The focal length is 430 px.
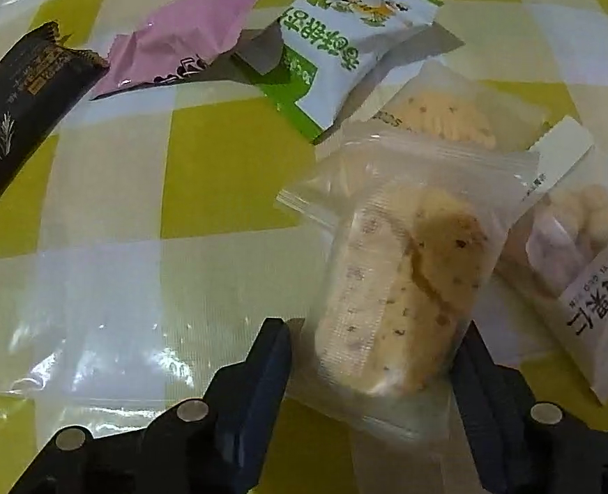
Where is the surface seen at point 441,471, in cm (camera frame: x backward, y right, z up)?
(-11.2, 3.9, -6.8)

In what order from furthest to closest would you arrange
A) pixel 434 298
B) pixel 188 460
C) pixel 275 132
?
pixel 275 132 → pixel 434 298 → pixel 188 460

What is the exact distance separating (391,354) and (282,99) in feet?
0.33

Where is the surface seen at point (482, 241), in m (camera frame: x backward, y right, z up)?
(-0.099, 0.043, 0.001)

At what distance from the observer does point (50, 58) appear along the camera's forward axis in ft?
0.53

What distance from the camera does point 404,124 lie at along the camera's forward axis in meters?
0.14

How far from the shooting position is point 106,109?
16.5 centimetres

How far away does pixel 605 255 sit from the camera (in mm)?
115

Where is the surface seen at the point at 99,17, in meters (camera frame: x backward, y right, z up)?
(-0.188, -0.115, 0.119)

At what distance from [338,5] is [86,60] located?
0.380ft

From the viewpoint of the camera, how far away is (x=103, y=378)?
129 mm

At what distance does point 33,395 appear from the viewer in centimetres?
12.9

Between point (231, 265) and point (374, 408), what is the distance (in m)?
0.06

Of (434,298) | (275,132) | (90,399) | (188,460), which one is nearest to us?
(188,460)

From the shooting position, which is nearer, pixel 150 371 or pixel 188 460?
pixel 188 460

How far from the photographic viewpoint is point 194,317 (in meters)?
0.13

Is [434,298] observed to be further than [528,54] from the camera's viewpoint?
No

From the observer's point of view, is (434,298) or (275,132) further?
(275,132)

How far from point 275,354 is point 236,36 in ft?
0.34

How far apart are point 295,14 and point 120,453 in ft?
0.49

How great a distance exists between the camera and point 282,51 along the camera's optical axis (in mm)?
154

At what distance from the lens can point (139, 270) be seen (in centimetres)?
14.0

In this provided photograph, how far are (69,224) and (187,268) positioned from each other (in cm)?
5.5
